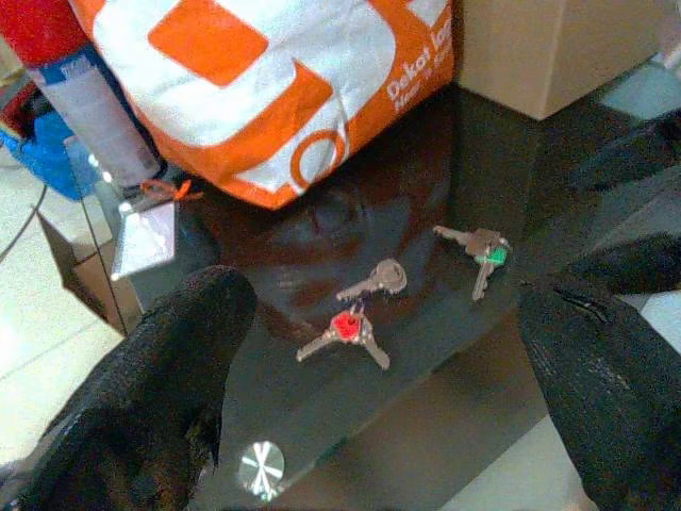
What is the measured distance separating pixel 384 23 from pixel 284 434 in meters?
0.321

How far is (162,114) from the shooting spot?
0.332m

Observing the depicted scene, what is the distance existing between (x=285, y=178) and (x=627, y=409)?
1.123 feet

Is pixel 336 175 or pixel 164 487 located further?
pixel 336 175

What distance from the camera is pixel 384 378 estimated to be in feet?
0.942

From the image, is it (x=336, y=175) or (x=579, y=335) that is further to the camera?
(x=336, y=175)

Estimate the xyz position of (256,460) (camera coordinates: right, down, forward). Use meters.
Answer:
(-0.055, 0.127, 0.272)

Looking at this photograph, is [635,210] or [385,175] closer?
[635,210]

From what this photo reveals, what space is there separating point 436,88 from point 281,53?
19.8 centimetres

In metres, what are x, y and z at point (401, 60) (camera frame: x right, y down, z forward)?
(0.051, -0.177, 0.379)

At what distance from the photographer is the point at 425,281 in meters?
0.324

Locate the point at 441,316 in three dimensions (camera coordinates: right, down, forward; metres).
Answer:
(0.069, 0.040, 0.305)

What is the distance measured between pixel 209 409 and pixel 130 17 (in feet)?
0.973

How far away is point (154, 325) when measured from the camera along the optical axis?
72 millimetres

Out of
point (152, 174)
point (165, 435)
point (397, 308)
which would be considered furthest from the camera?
point (152, 174)

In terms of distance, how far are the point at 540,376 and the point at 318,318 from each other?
24.0cm

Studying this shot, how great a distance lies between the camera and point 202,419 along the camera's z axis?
76mm

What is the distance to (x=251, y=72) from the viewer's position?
31.3cm

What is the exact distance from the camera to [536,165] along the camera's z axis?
14.89 inches

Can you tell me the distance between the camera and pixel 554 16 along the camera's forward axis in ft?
1.129

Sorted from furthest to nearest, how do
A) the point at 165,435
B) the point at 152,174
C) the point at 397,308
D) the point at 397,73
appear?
1. the point at 152,174
2. the point at 397,73
3. the point at 397,308
4. the point at 165,435

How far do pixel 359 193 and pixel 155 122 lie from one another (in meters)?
0.181

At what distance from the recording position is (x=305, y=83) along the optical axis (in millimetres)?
336
